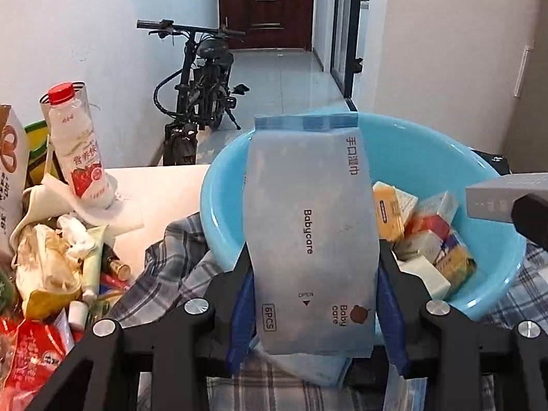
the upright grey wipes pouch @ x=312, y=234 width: 1.7 in
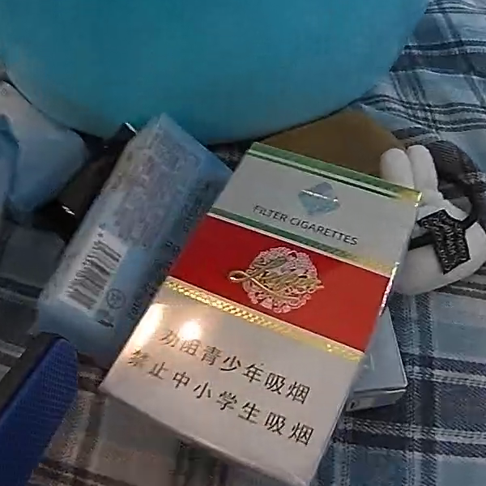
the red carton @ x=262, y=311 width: 2.1 in
